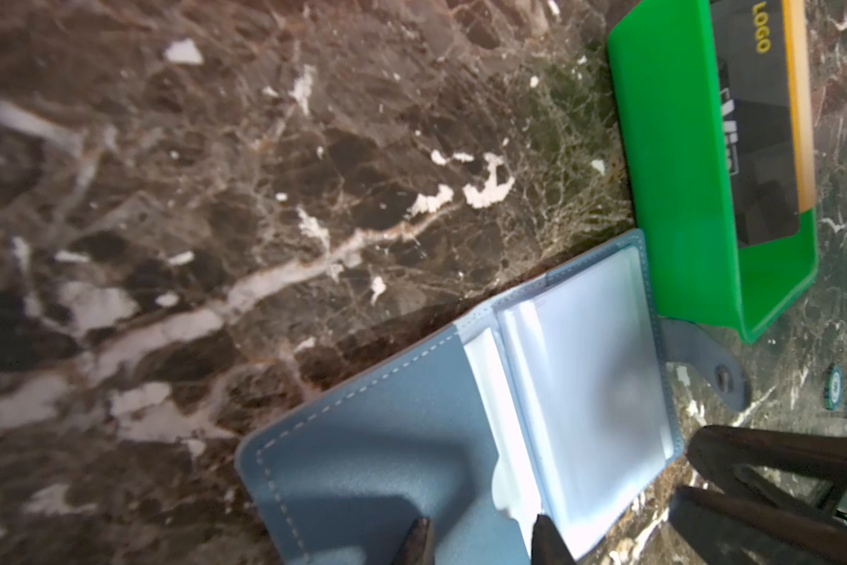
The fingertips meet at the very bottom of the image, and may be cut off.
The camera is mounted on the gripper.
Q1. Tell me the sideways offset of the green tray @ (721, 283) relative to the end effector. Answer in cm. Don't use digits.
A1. Nine centimetres right.

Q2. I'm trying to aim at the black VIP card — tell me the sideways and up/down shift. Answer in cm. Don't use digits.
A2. Ten centimetres right, twelve centimetres up.

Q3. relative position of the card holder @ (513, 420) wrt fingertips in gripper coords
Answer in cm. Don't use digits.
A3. One centimetre right, zero centimetres up, four centimetres forward.

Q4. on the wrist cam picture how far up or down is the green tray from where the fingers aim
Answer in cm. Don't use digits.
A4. Four centimetres up.

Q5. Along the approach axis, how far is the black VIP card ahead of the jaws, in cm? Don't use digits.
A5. Eleven centimetres.

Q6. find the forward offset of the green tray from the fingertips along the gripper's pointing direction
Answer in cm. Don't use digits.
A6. Seven centimetres.

